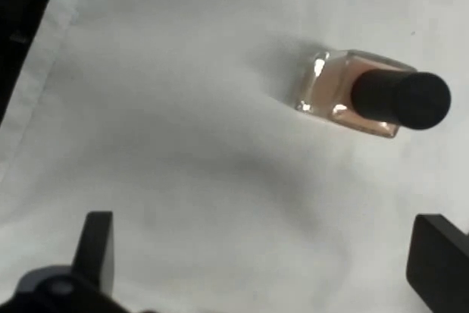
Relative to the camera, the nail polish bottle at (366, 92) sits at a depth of eighteen centimetres.
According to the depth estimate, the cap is sixteen centimetres from the camera.
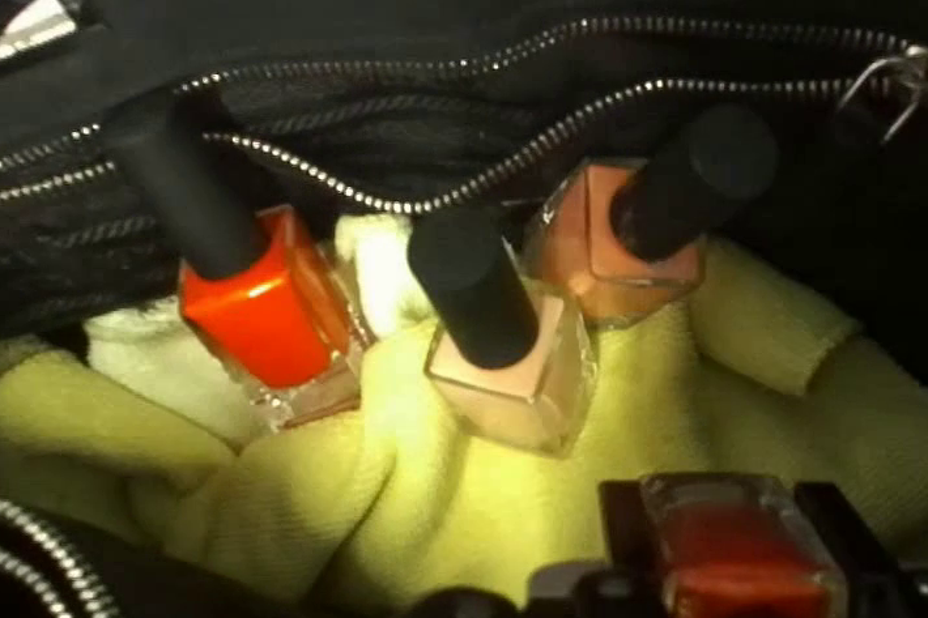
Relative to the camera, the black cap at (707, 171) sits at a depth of fifteen centimetres.
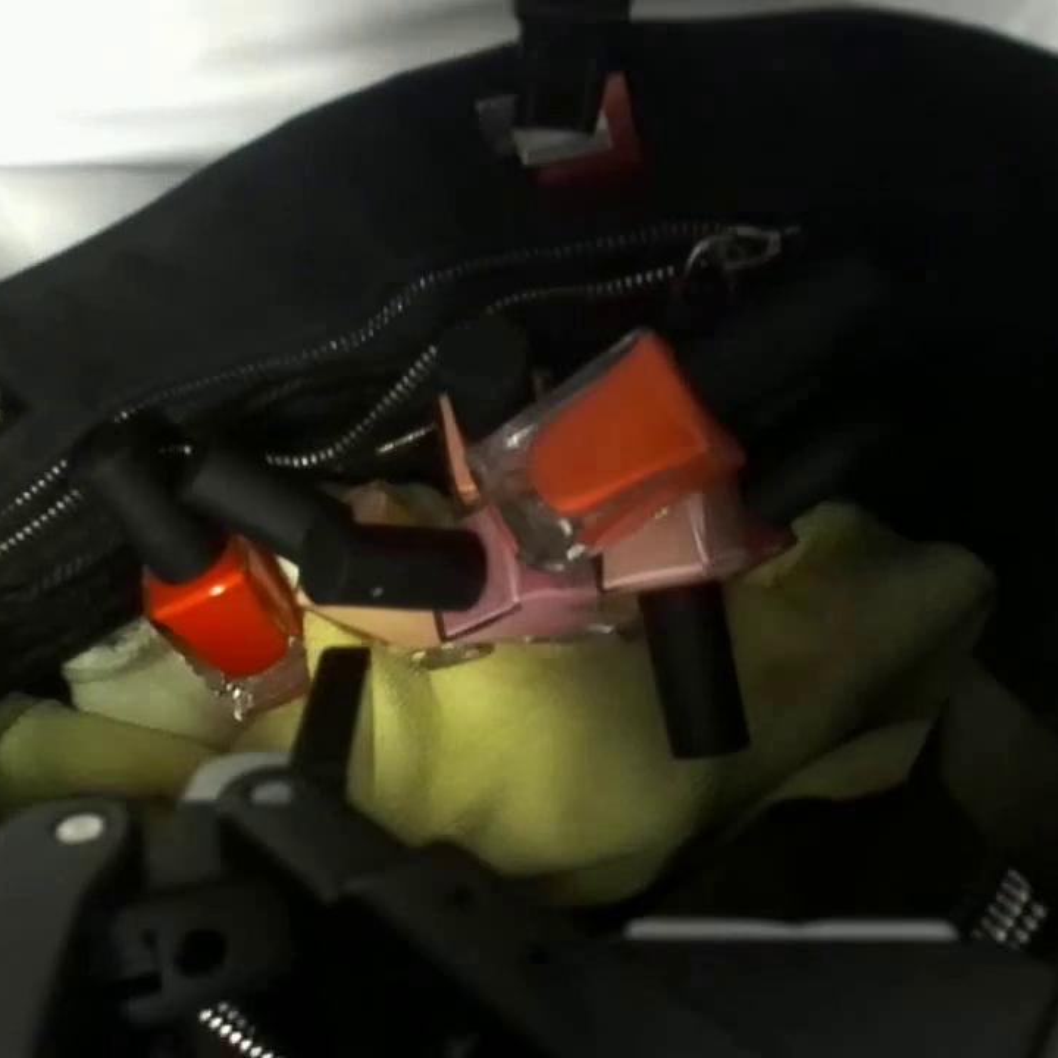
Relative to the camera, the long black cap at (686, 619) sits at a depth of twenty-two centimetres.
